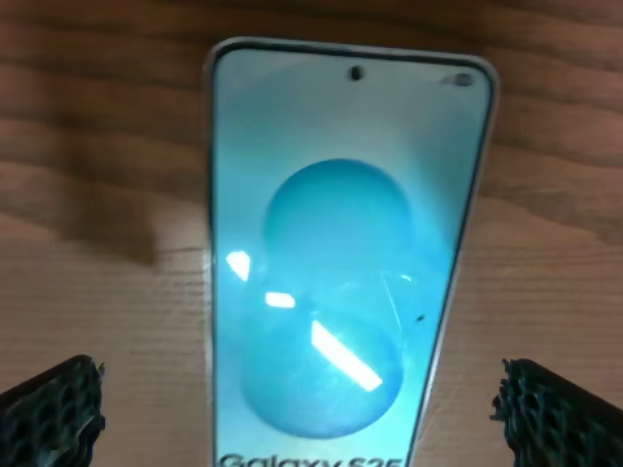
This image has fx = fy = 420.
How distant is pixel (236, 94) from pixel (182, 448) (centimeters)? 12.3 cm
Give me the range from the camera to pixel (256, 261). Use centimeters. 11.5 cm
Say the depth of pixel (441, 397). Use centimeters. 14.9 cm
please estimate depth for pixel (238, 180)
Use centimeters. 10.6 cm
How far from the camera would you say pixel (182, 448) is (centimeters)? 14.8 cm
